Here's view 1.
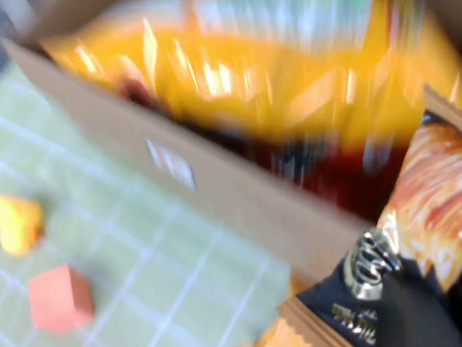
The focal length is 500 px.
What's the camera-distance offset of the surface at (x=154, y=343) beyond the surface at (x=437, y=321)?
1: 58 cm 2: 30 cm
2
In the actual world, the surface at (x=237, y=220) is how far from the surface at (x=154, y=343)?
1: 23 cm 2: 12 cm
2
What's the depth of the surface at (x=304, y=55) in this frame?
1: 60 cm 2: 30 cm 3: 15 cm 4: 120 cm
2
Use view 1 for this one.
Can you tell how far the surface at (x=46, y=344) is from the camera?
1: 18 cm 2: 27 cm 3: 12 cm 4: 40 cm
4
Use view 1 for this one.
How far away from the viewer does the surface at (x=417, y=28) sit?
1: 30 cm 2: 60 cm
1
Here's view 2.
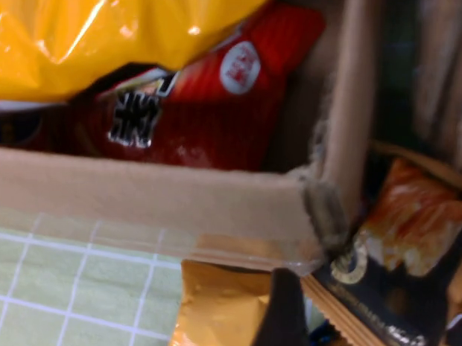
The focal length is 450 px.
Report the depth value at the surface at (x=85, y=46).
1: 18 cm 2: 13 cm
1
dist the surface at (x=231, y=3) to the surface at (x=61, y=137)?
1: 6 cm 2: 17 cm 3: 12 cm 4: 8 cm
3
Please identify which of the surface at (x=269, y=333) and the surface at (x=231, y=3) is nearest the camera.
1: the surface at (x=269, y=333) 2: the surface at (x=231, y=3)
1
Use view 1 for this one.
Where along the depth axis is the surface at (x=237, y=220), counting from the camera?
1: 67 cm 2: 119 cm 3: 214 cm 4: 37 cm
4
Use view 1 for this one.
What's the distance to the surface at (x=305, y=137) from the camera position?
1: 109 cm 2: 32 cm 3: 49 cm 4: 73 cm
2
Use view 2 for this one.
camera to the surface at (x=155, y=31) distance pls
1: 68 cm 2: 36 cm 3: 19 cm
3
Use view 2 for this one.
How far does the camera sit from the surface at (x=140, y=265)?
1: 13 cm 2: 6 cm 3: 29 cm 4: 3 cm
3
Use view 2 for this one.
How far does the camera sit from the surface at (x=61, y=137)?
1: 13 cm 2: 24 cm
2
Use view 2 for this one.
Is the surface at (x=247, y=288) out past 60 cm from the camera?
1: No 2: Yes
1
